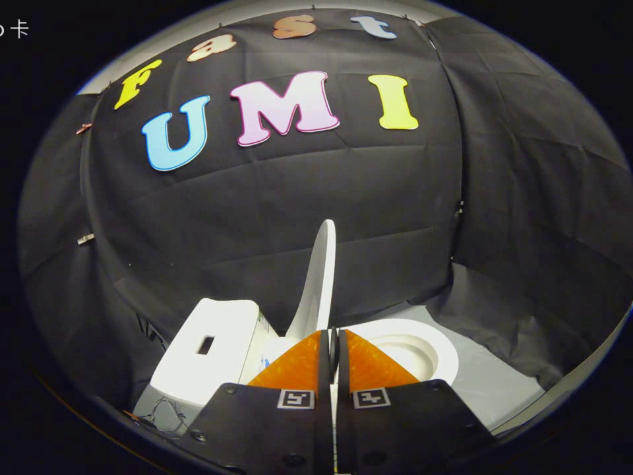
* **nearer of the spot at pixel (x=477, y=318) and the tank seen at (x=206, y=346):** The tank seen at (x=206, y=346)
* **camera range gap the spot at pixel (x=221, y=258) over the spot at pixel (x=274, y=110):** 23 cm
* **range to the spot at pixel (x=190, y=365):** 31 cm
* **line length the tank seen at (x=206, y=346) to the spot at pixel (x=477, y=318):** 131 cm
